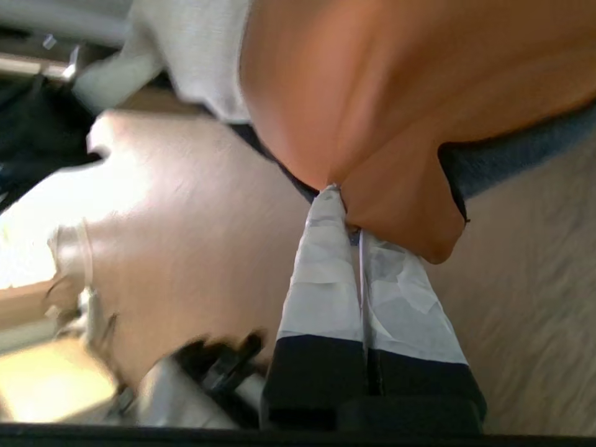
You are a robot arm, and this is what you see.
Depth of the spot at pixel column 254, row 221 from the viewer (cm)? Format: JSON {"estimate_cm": 66.9}
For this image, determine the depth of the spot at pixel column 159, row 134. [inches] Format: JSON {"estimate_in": 33.8}
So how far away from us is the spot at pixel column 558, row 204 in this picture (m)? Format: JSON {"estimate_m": 0.349}
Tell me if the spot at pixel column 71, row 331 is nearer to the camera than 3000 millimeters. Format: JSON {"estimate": true}
